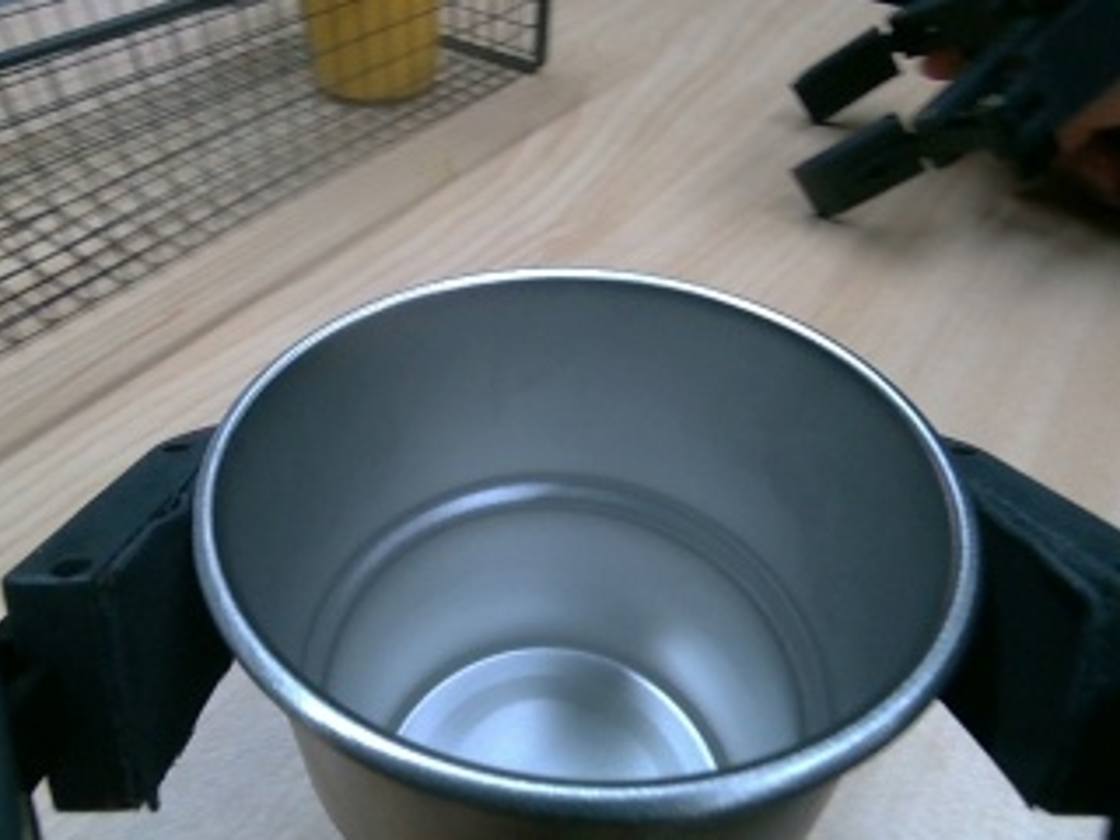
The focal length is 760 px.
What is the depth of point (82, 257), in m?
0.270
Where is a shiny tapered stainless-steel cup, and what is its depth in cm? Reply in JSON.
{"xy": [586, 533], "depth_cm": 12.6}
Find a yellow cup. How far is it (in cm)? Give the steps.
Location: (372, 36)
Opposite edges: (313, 50), (435, 50)
Size in the image = 435 − 313 = 122 px
True size ≈ 5.6 cm
Depth = focal length × true size / size in the image = 760 × 5.6 / 122 = 34.9 cm
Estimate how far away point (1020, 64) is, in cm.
23.9
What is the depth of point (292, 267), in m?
0.268
